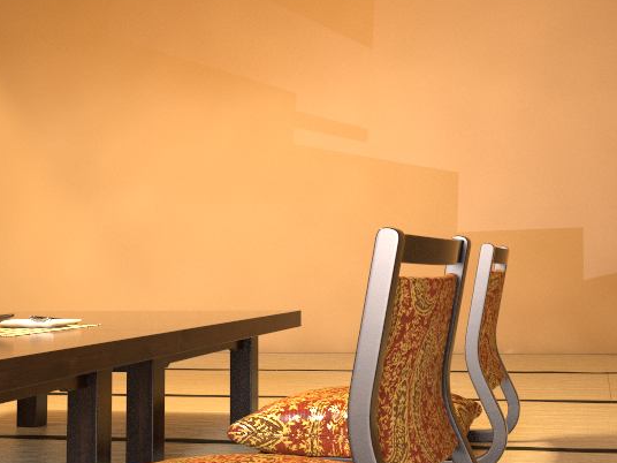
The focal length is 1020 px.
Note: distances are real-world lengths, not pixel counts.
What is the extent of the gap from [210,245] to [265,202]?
0.43m

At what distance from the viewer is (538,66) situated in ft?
18.5

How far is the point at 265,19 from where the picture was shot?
6097 millimetres

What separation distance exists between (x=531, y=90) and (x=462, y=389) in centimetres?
223

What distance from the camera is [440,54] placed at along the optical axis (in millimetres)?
5804

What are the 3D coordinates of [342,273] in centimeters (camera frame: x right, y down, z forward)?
(20, 24, 592)

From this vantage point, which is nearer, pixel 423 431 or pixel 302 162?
pixel 423 431

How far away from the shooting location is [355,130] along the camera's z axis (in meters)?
5.93

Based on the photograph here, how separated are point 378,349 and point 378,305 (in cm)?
6

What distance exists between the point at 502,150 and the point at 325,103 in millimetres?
1080

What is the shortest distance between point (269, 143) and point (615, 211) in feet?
6.67

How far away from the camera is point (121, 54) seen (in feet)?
20.8

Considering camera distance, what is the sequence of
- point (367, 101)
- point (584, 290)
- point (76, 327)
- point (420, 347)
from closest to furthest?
1. point (420, 347)
2. point (76, 327)
3. point (584, 290)
4. point (367, 101)

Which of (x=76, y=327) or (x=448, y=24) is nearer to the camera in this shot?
(x=76, y=327)

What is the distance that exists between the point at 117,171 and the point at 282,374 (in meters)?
2.14

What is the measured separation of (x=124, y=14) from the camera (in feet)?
20.8

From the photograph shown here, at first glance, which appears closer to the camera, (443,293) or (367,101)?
(443,293)

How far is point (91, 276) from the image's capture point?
6.34 metres

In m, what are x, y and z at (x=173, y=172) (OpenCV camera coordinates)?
(-0.81, -0.36, 6.23)

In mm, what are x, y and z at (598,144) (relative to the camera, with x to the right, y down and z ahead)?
(1604, -480, 5550)

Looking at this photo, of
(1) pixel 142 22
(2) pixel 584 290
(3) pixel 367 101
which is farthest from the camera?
(1) pixel 142 22

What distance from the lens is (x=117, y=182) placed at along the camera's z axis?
6318 millimetres

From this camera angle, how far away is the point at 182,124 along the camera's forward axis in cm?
622
